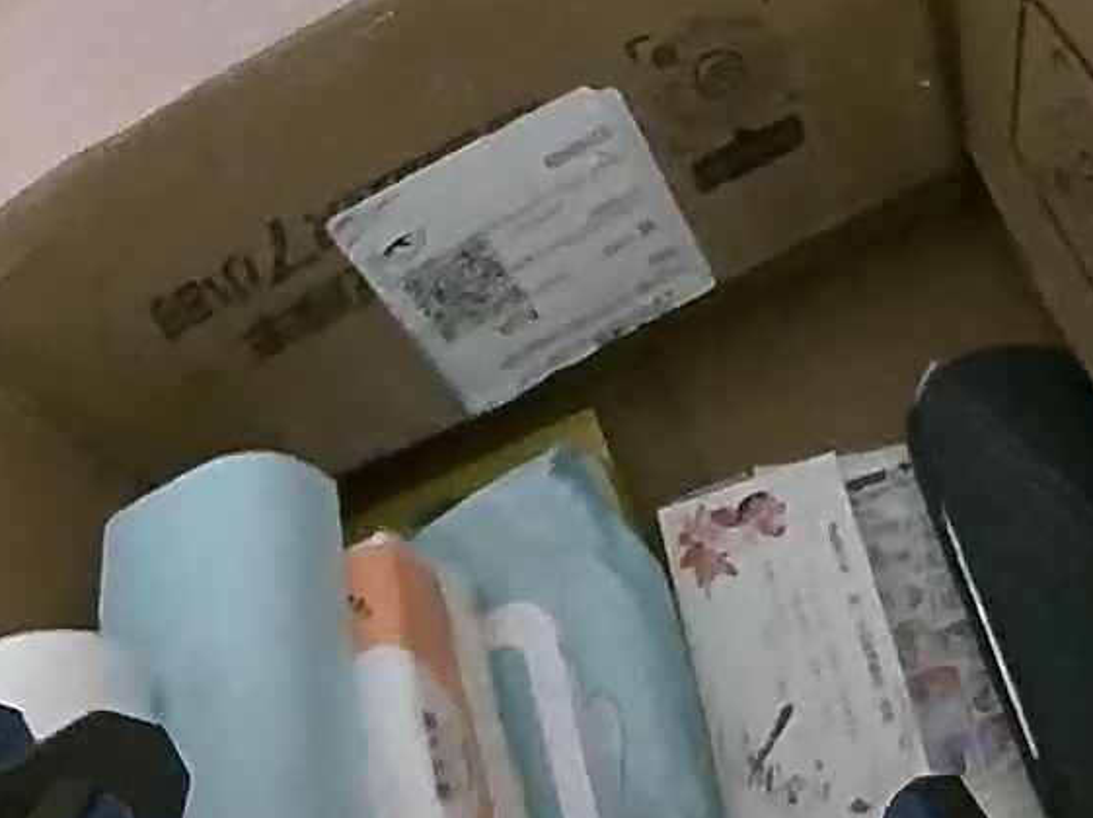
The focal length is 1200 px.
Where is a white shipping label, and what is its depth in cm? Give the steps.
Position in the image: (525, 267)
Edge pixels: (398, 321), (663, 177)
Size in the image = √((663 - 398)² + (321 - 177)²) = 302 px
Real size ≈ 8.0 cm
Depth = focal length × real size / size in the image = 1200 × 8.0 / 302 = 31.8 cm
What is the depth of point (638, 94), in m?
0.279
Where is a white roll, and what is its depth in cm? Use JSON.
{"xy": [57, 676], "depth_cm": 23.3}
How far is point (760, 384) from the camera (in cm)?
37.3
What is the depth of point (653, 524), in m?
0.368
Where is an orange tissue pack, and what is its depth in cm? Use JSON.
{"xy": [437, 774], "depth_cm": 25.4}
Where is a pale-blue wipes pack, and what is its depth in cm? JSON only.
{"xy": [593, 696], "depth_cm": 29.3}
